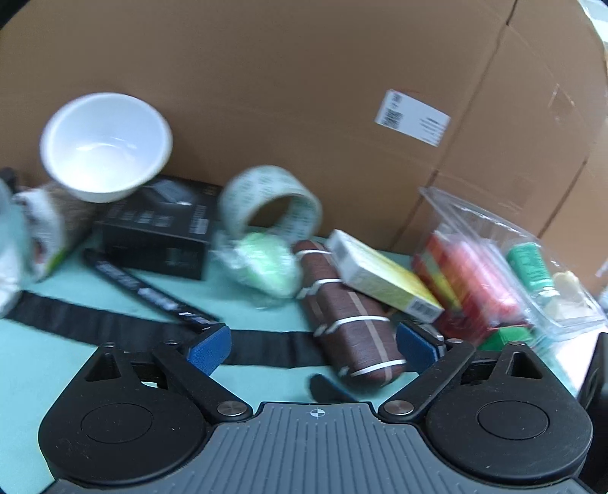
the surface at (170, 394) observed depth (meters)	0.061
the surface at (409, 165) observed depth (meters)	0.306
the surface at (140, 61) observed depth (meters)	0.190
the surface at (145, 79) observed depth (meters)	0.203
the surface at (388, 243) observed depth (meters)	0.381
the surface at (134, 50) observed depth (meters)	0.180
